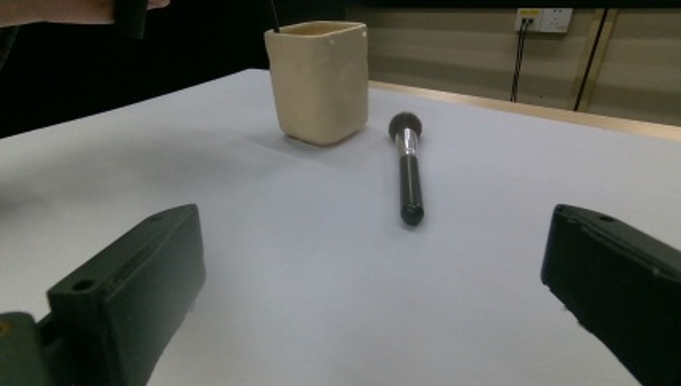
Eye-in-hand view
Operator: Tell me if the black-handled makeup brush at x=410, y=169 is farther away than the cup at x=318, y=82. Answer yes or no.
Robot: no
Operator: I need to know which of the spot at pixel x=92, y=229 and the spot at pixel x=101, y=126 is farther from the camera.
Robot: That would be the spot at pixel x=101, y=126.
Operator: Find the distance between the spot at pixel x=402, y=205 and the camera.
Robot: It's 9.8 inches away.
